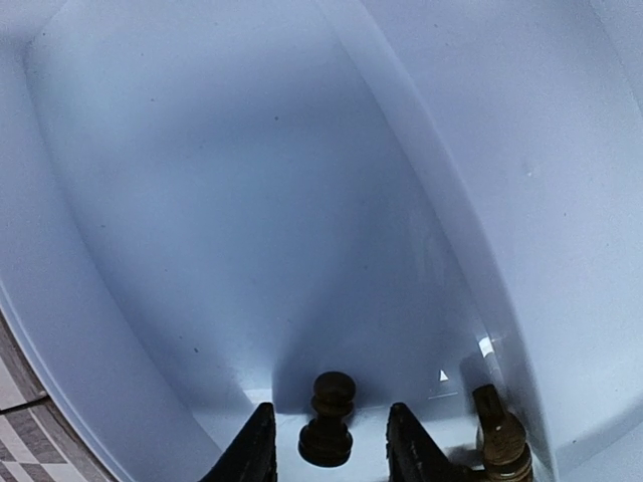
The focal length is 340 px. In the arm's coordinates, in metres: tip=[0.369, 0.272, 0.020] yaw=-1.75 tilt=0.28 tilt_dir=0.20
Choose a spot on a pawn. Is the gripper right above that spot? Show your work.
Pawn: at (325, 439)
Where the gripper would land: (332, 420)
Error right in the picture: about -0.002 m
Error up in the picture: about -0.001 m
Picture right, in the arm's axes = (cos(yaw), sin(yaw)) = (cos(-1.75), sin(-1.75)) = (-0.178, -0.984)
Picture up, in the arm's axes = (-sin(yaw), cos(yaw)) = (0.984, -0.178)
Move = error right * picture right + error up * picture up = -0.002 * (-0.178, -0.984) + (-0.001) * (0.984, -0.178) = (-0.001, 0.002) m
Target = tip + move = (0.369, 0.272) + (-0.001, 0.002) = (0.368, 0.274) m
Length of the move = sqrt((-0.001)^2 + 0.002^2) = 0.002 m
Lined up (within 0.02 m)? 0.002 < 0.02, so yes
